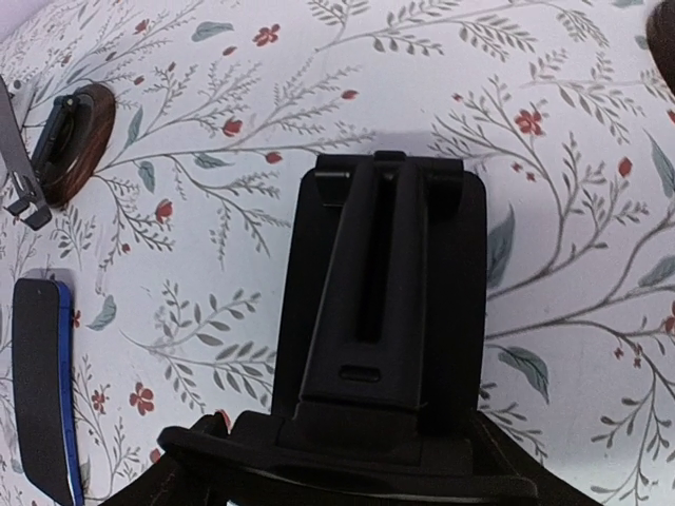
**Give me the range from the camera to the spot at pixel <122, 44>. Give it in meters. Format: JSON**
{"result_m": 0.209}

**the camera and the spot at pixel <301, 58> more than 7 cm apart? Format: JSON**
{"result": true}

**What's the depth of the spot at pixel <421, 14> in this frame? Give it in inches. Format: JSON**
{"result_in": 6.0}

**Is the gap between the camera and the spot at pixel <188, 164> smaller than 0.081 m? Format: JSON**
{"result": false}

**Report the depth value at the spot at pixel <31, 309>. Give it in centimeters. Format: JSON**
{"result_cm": 16.5}

